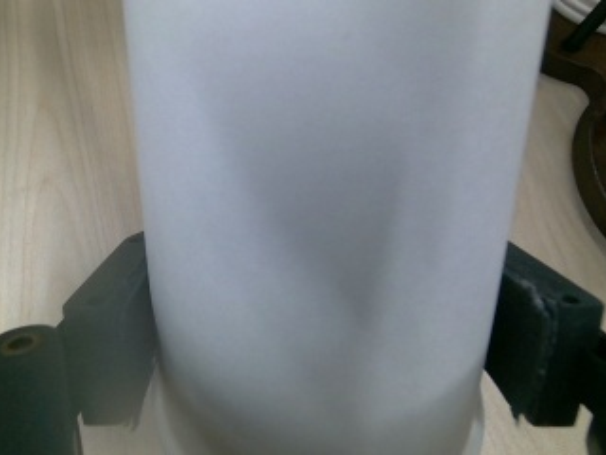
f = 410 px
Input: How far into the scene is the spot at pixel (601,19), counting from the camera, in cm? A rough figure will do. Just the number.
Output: 17
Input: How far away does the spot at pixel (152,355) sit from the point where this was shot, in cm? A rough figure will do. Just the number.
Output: 8
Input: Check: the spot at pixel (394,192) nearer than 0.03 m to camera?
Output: no
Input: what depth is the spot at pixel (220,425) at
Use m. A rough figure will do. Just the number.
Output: 0.07
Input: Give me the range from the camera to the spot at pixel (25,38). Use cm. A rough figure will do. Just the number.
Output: 19
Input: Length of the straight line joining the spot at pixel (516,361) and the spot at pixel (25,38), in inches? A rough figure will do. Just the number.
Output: 9
